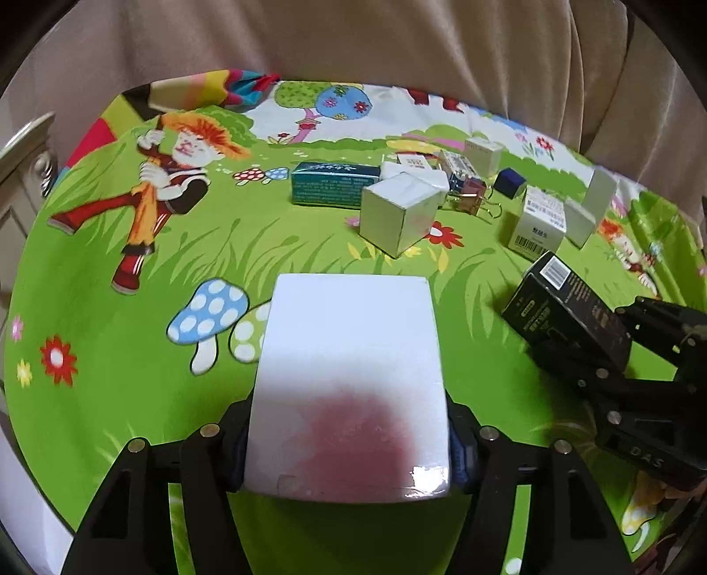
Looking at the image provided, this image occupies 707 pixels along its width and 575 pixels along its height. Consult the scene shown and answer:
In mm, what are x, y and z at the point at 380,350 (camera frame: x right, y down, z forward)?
(11, 16, 94)

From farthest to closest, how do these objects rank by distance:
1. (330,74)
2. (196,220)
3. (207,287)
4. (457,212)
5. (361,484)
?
(330,74)
(457,212)
(196,220)
(207,287)
(361,484)

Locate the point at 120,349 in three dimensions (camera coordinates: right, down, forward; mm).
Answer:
(-140, 27, 122)

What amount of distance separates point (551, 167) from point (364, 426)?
1.699ft

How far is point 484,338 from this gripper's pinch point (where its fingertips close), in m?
0.08

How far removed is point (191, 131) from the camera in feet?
0.78

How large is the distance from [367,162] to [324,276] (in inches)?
8.90

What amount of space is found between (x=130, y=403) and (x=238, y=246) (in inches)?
5.11

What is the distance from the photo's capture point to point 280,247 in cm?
18.2

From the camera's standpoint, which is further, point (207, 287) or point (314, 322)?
point (207, 287)

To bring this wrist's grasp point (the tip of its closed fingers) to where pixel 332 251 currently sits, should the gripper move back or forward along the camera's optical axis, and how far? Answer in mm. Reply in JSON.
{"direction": "forward", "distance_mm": 51}

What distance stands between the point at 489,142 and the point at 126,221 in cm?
40.6

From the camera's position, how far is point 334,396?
8.4 centimetres

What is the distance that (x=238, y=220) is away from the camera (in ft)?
0.67

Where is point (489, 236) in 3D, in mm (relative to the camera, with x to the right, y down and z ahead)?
(118, -58, 204)

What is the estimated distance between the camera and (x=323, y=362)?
0.299 ft

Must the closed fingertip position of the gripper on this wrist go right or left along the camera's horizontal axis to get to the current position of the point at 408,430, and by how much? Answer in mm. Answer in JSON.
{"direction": "right", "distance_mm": 19}

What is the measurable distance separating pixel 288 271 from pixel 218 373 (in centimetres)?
7.7

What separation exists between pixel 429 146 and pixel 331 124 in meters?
0.17

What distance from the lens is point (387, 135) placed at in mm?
359

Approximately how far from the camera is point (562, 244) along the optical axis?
210 mm

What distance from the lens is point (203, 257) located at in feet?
0.58

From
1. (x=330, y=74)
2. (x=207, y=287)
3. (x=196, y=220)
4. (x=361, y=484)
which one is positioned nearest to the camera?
(x=361, y=484)

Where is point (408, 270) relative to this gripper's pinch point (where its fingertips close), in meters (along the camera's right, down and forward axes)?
(0.039, -0.057, 0.042)

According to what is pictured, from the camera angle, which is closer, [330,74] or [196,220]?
[196,220]

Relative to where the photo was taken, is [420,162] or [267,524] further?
[420,162]

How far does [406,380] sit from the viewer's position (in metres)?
0.09
